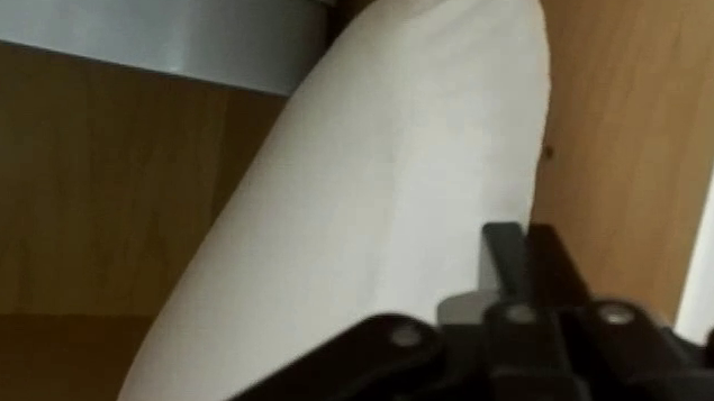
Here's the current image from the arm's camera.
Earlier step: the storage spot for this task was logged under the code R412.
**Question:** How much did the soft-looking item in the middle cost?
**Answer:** I can't tell its price from the photo.

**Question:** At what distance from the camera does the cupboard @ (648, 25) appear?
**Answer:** 6.9 inches from the camera.

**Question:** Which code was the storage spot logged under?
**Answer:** The storage spot was logged under the code R412.

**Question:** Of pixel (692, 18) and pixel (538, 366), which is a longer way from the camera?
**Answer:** The more distant is pixel (692, 18).

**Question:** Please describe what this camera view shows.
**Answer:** A black gripper reaches in from the bottom right towards a large, pale, soft-looking item that may be a pillow or cushion. Wooden panels surround it, and a smooth grey surface shows at the top left.

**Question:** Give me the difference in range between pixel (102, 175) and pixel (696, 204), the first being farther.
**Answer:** Close to 10.9 inches.

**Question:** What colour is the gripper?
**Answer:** Black

